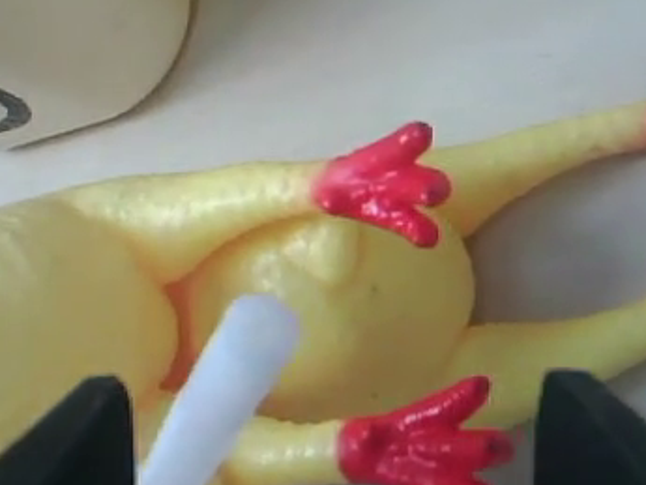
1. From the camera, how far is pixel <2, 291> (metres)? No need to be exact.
0.23 metres
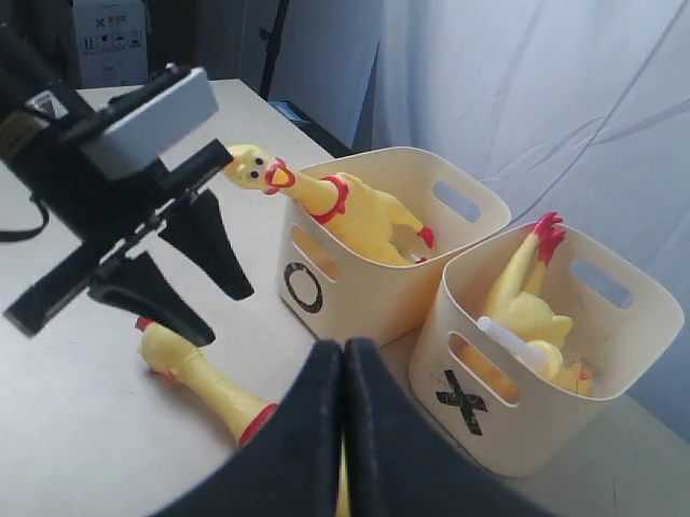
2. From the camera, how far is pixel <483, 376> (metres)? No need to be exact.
0.49 metres
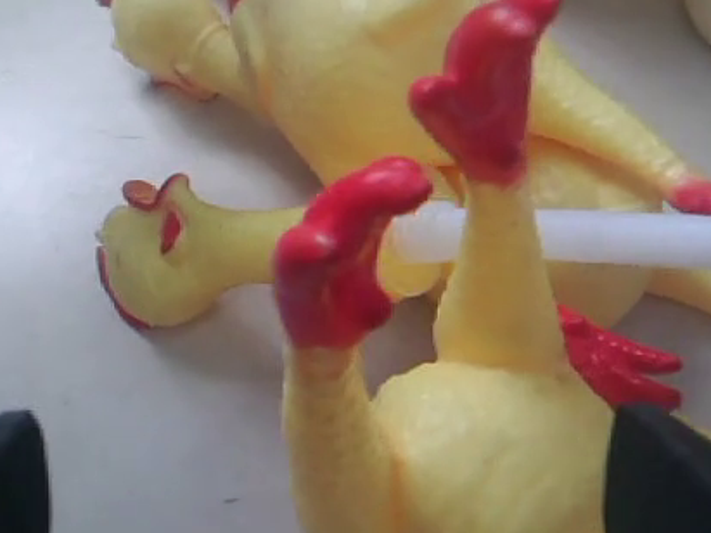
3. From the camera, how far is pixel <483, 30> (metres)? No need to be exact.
0.13 metres
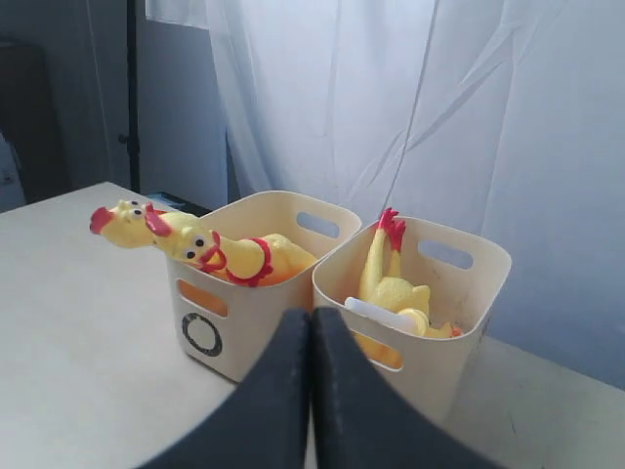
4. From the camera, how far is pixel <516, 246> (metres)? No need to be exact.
0.74 metres
